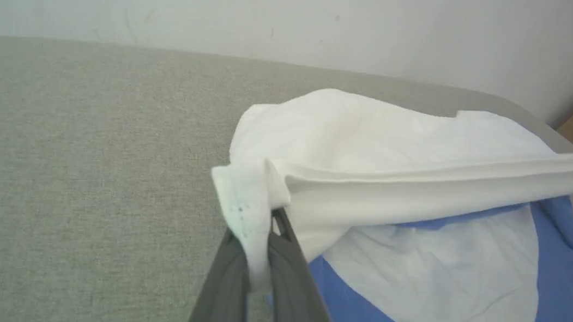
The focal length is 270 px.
depth difference (point x=288, y=58 farther than point x=292, y=88): 244 mm
depth reading for point x=18, y=10: 394 mm
closer: point x=421, y=0 or point x=118, y=23: Point x=118, y=23
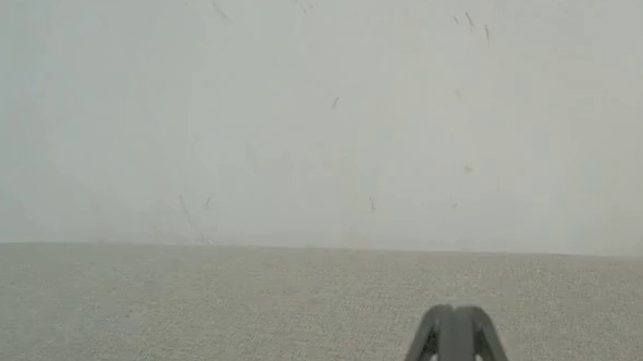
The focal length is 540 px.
depth difference (point x=169, y=121 farther than point x=354, y=322): 340 mm
depth reading for point x=625, y=233: 568 mm
closer: point x=255, y=23 or point x=61, y=319: Point x=61, y=319
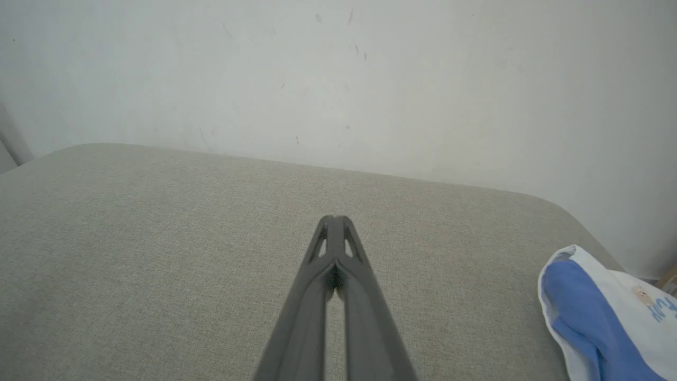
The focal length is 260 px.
depth difference (point x=495, y=203 farther than point x=215, y=332): 210 mm
depth reading for point x=627, y=194: 565 mm
closer: point x=461, y=227 or point x=282, y=133: Point x=461, y=227
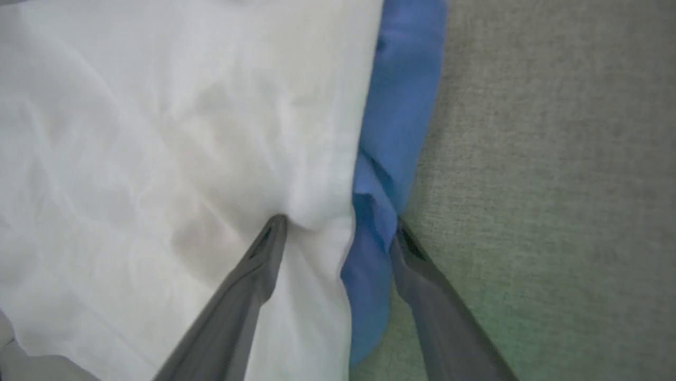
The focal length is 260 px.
depth reading for point x=588, y=32: 84 mm
closer: point x=153, y=179 or point x=531, y=76: Point x=531, y=76
